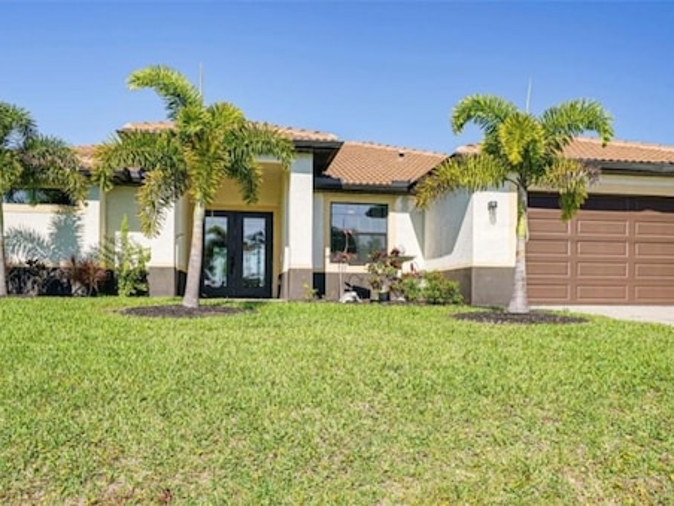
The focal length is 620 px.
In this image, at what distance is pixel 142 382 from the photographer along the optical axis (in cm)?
579

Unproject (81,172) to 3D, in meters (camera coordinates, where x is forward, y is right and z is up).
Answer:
(14.93, -6.11, 1.92)

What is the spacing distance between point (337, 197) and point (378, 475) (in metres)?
13.5

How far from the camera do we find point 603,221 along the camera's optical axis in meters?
15.3

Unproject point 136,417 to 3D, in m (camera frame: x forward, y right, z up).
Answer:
(4.99, -1.60, -1.31)

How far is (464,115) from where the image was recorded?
1046 centimetres

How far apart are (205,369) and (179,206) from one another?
10972 mm

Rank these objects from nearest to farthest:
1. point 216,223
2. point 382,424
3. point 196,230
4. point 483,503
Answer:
point 483,503 → point 382,424 → point 196,230 → point 216,223

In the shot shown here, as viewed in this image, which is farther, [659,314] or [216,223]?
[216,223]

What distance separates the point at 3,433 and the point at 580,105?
30.6ft

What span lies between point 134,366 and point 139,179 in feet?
35.3

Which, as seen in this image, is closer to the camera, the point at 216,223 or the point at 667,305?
the point at 667,305

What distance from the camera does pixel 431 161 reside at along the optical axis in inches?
817

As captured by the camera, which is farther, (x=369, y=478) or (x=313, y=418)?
(x=313, y=418)

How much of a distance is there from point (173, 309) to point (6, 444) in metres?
6.15

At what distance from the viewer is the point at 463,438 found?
187 inches

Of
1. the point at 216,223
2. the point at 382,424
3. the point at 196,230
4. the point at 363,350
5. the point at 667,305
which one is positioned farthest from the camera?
the point at 216,223

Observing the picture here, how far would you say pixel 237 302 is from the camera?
12.9 meters

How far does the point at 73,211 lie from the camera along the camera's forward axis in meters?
15.8

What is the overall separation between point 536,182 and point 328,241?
7373 mm

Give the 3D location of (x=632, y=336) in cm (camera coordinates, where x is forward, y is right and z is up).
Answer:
(853, 416, -117)

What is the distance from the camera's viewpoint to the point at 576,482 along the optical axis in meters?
4.20

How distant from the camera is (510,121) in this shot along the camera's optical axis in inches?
385
